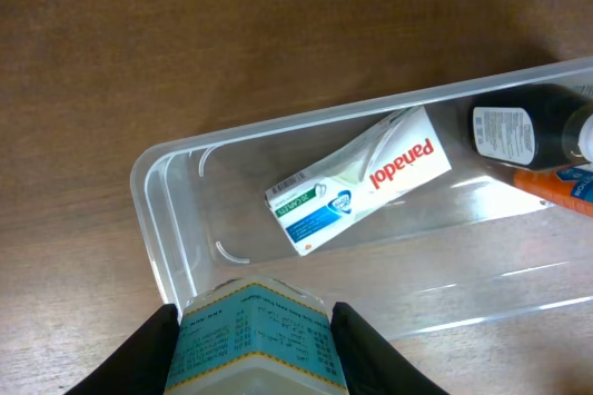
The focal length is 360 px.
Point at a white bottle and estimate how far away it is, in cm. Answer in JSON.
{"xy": [254, 349], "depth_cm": 6.9}
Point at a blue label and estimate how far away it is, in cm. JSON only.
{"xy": [254, 324], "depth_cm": 7.5}
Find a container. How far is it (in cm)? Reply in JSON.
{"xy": [434, 288], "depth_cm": 31.3}
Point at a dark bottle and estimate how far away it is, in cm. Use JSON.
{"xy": [541, 129], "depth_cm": 19.8}
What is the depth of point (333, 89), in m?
0.262
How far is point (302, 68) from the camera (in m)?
0.257
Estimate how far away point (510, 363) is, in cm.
34.0
